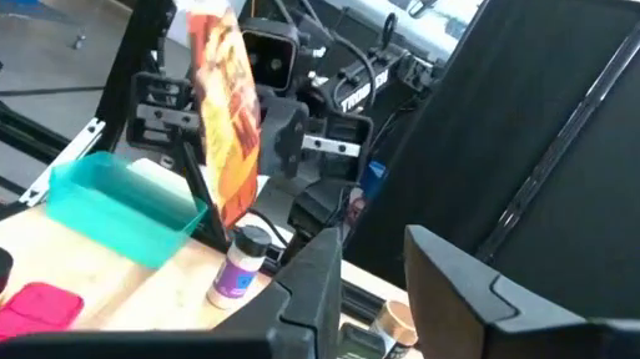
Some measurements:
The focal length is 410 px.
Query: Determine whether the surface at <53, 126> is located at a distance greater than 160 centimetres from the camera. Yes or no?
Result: Yes.
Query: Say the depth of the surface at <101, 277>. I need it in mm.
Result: Close to 485 millimetres.
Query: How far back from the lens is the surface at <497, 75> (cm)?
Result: The camera is 139.7 centimetres from the surface at <497, 75>.
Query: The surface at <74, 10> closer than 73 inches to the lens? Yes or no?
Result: No.
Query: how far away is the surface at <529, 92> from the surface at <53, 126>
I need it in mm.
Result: It's about 2616 millimetres.
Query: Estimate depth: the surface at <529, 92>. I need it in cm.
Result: I'd say 130.9 centimetres.
